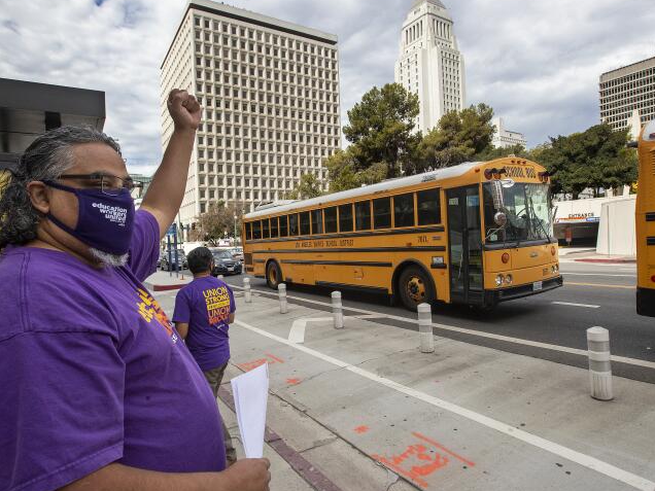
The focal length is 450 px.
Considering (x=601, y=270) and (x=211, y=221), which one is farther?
(x=211, y=221)

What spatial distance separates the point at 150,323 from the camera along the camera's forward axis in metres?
1.37

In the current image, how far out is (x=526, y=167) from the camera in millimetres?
9137

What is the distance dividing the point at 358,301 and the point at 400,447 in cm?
857

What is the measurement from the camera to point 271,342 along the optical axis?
27.3 ft

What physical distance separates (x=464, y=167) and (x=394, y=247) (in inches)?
99.0

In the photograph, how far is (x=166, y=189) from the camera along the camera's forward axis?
2.36 metres

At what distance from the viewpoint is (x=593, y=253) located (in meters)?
26.2

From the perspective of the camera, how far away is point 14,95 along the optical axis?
10.2ft

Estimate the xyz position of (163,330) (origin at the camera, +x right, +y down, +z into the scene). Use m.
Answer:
(-0.51, 0.27, 1.43)

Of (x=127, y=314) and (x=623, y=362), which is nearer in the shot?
(x=127, y=314)

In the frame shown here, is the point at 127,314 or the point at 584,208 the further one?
the point at 584,208

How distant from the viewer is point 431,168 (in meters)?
32.1

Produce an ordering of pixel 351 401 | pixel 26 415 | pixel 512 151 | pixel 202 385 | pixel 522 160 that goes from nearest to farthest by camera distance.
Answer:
pixel 26 415, pixel 202 385, pixel 351 401, pixel 522 160, pixel 512 151

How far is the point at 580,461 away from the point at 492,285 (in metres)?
4.95

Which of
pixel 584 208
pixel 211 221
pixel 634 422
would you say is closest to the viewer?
pixel 634 422

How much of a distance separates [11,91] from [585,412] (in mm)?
5558

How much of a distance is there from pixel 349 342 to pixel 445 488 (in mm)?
4551

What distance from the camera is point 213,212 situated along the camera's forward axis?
72570 mm

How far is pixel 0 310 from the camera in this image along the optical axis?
1048mm

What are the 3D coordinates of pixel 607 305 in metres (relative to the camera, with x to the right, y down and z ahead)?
(6.18, 1.32, 9.58)

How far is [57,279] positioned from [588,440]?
4.30 m

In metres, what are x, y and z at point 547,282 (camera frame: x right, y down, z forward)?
(4.54, 0.77, 9.01)
